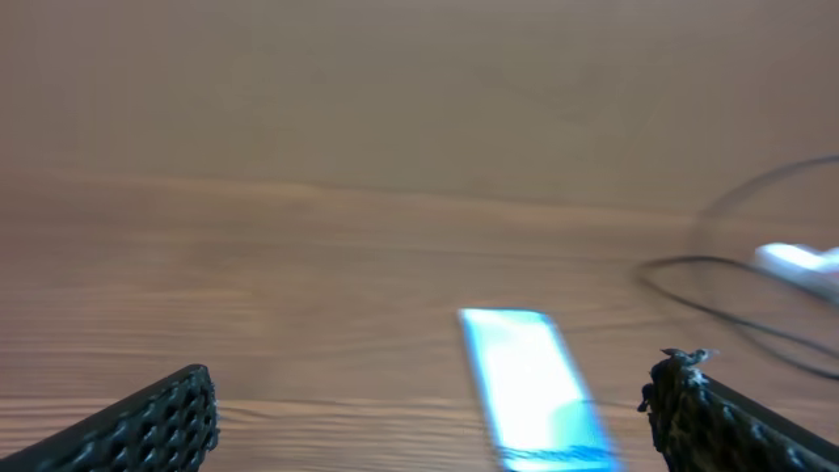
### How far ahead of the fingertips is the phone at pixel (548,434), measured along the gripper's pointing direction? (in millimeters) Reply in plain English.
Along where the gripper points, the separation between its tips and the phone at pixel (548,434) is 130 millimeters.

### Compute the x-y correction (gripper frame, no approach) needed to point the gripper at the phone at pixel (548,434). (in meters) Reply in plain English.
The alignment correction needed for the phone at pixel (548,434) in the gripper's frame is 0.088 meters right and 0.176 meters down.

